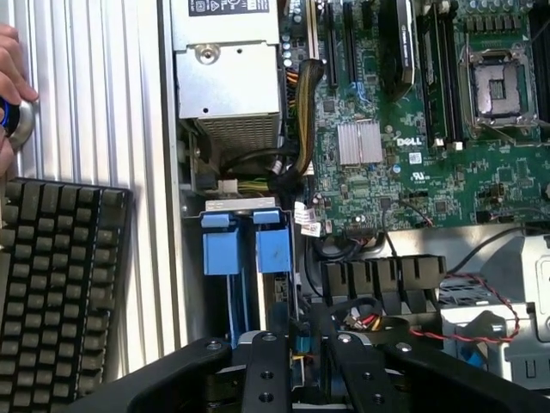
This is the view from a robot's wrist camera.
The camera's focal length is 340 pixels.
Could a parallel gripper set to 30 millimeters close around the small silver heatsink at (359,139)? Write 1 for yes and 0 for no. 0
